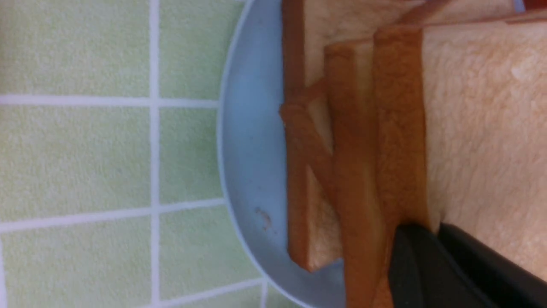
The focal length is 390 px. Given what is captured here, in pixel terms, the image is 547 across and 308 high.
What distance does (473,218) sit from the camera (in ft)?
0.398

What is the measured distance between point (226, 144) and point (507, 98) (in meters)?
0.095

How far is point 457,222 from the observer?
0.117 metres

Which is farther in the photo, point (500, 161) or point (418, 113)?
point (500, 161)

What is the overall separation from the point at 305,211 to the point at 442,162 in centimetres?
6.6

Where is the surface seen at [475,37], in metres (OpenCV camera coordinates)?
(0.055, -0.033, 0.107)

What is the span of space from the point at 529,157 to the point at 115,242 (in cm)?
14.8

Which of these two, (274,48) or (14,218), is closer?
(14,218)

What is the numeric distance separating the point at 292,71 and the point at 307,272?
0.298 feet

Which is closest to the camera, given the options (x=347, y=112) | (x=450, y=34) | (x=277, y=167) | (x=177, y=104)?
(x=450, y=34)

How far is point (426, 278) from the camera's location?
0.294 feet

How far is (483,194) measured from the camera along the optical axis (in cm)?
12.2

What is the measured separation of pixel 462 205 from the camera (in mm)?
117

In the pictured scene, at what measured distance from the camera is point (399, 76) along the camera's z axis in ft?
0.337

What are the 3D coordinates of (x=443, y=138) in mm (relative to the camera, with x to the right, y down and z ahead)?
(46, -6, 107)

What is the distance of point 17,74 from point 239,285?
0.116 meters

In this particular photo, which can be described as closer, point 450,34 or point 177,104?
point 450,34

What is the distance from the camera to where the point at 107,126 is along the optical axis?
0.132 meters

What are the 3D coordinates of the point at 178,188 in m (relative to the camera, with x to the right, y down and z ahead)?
(-0.037, 0.012, 0.149)

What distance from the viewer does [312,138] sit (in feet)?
0.453

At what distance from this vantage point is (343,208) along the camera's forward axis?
13.1 cm

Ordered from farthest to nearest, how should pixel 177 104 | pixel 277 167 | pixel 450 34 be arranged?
pixel 277 167
pixel 177 104
pixel 450 34

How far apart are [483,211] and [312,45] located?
79 millimetres
